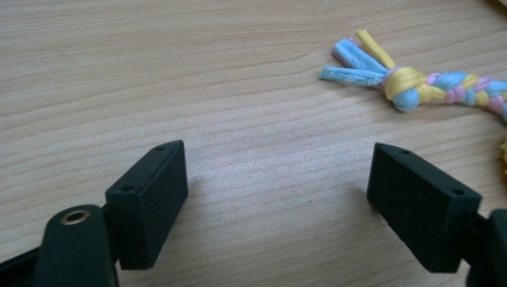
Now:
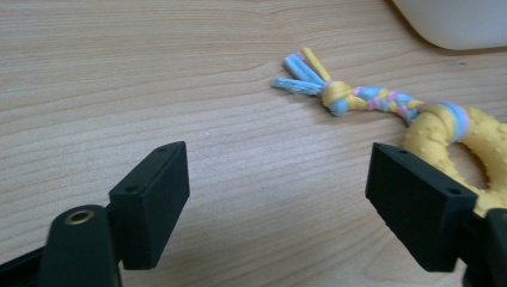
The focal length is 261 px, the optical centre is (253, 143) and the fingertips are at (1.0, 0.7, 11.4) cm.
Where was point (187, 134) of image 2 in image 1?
[218, 135]
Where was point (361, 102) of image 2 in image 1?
[439, 92]
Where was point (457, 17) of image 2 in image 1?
out of view
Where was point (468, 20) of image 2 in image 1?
out of view
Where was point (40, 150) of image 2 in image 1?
[58, 152]
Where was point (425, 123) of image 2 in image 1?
out of view
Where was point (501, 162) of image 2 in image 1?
out of view
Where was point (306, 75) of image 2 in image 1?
[363, 63]
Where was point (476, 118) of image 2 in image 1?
out of view
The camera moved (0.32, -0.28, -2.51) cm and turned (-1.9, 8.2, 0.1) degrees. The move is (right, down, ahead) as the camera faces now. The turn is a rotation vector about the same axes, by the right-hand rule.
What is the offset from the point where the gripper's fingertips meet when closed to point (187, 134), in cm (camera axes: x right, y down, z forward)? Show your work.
In image 1: (218, 135)
Lens distortion: small
With the camera's turn undone = (218, 135) rotated by (1.9, -8.2, -0.1) degrees = (179, 126)
Parallax in x = 179 − 187 = -8 px, too small to triangulate
Depth ≈ 13.9 cm
Right of the camera = (x − centre x) × depth / focal length = (187 − 253) × 13.9 / 261 = -3.5 cm
Down from the camera = (y − centre y) × depth / focal length = (134 − 143) × 13.9 / 261 = -0.5 cm
From the fingertips = (right, down, depth) − fingertips = (-3.5, -0.5, 13.9) − (1.0, 0.7, 11.4) = (-4.5, -1.2, 2.5) cm
Would the fingertips close on that exact spot? no
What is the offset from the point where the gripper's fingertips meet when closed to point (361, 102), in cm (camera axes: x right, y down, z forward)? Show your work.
In image 1: (439, 92)
Lens distortion: small
With the camera's turn undone = (439, 92) rotated by (1.9, -8.2, -0.1) degrees = (388, 87)
Parallax in x = 388 − 361 = 27 px
Pixels from centre = 388 − 253 = 135 px
Depth = (focal length × move right − pixels from centre × move ahead) / parallax = (261 × 0.32 − 135 × (-2.51)) / 27 = (83.52 − (-338.85)) / 27 = 422.37 / 27 = 15.6 cm
Right of the camera = (x − centre x) × depth / focal length = (361 − 253) × 15.6 / 261 = 6.5 cm
Down from the camera = (y − centre y) × depth / focal length = (102 − 143) × 15.6 / 261 = -2.5 cm
From the fingertips = (right, down, depth) − fingertips = (6.5, -2.5, 15.6) − (1.0, 0.7, 11.4) = (5.5, -3.2, 4.2) cm
Would the fingertips close on that exact spot? no
